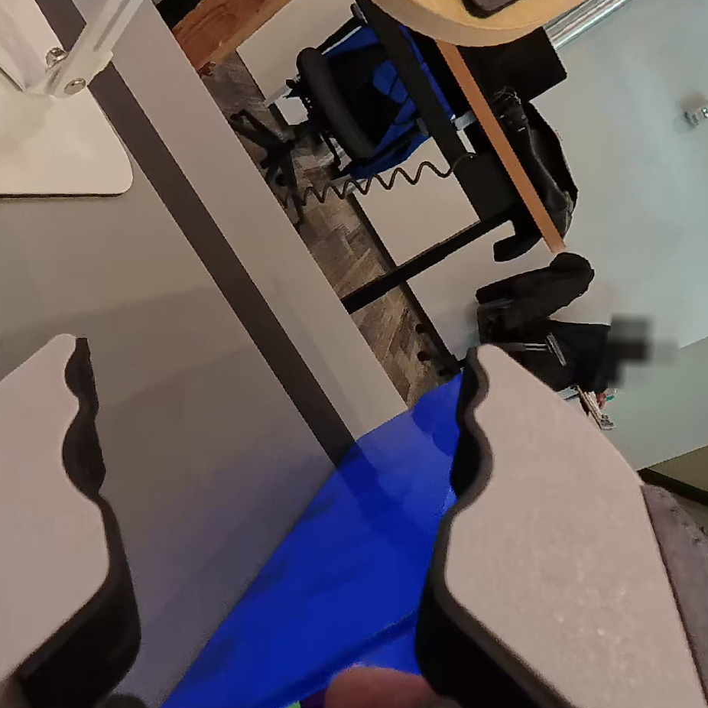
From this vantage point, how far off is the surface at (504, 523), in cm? 8.4
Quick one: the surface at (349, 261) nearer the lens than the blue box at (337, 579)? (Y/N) N
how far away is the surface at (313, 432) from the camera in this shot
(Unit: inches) 14.4
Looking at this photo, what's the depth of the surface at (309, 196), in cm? 378.8
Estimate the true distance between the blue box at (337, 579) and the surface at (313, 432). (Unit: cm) 17.7
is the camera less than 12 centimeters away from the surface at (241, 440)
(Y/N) N
